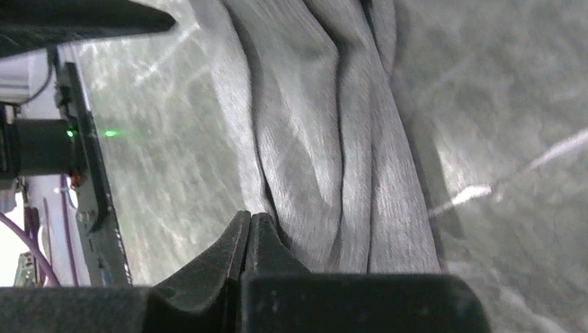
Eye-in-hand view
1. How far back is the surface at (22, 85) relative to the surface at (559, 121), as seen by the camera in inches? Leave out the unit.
22.4
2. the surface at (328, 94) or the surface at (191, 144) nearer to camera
surface at (328, 94)
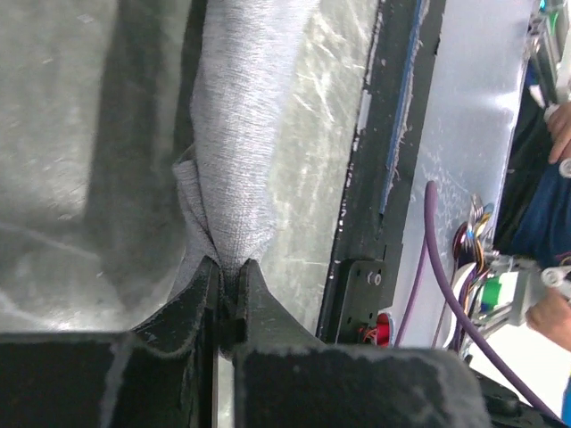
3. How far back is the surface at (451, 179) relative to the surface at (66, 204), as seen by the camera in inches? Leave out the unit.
13.8
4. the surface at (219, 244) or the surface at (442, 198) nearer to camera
surface at (219, 244)
